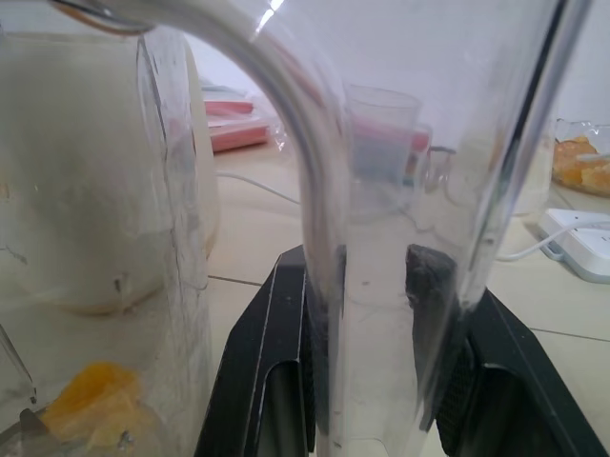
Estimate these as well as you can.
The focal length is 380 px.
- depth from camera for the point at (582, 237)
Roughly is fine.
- 33 centimeters
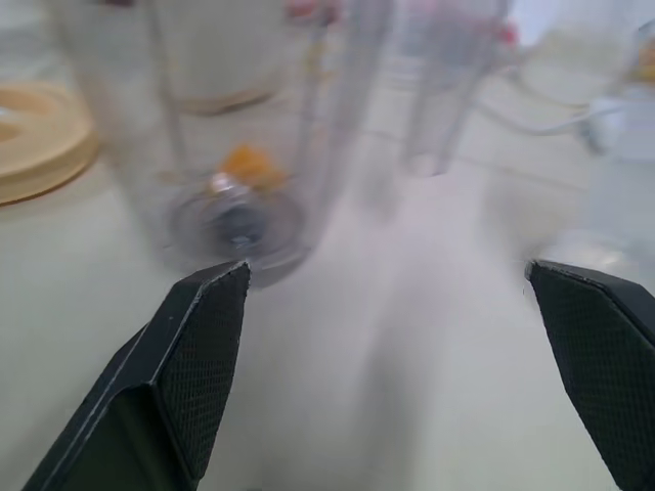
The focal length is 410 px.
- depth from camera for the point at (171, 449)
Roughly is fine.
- 6 centimeters
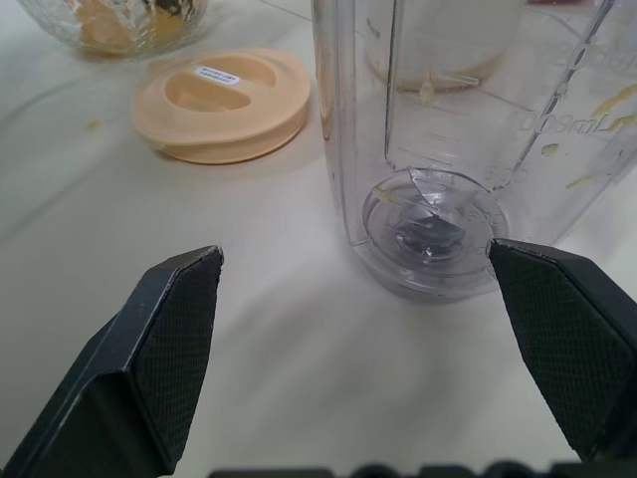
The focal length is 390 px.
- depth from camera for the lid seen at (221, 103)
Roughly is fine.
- 28 centimeters
